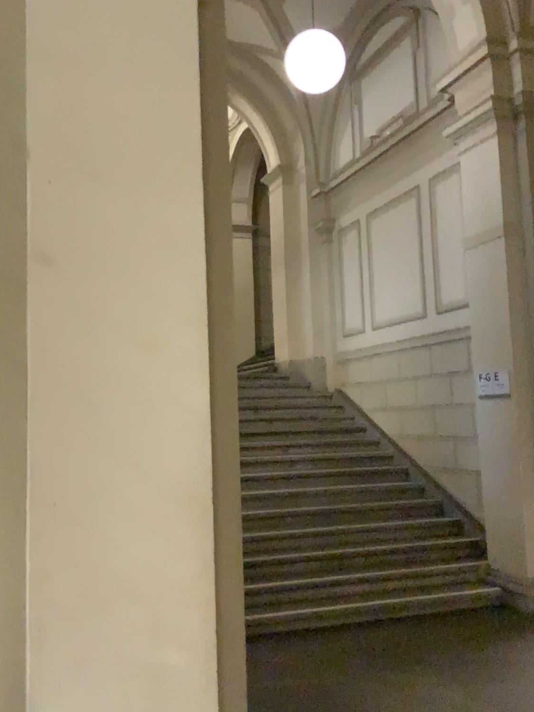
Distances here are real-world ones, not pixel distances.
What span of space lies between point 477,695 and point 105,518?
2916 millimetres

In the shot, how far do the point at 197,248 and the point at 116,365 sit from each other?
1.48 ft

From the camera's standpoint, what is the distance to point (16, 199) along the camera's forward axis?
2373 mm

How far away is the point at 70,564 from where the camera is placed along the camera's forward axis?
7.20ft

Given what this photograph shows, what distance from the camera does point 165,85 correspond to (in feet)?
7.88

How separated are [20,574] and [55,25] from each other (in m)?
1.70

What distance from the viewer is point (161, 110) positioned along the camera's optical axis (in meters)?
2.39

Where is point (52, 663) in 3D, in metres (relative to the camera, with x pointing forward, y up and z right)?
(2.15, -0.87, -0.61)

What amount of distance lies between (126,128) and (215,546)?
53.7 inches

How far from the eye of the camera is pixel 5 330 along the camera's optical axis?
92.1 inches

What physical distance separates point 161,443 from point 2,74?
129 centimetres

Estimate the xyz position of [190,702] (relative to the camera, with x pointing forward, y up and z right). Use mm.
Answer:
(2267, -1029, -228)

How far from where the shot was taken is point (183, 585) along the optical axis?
2.29m

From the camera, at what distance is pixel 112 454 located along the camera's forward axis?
226 cm

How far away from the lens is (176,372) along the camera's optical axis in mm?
2334

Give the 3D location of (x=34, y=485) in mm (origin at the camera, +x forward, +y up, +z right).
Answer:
(2183, -377, -675)

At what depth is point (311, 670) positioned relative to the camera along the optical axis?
473cm
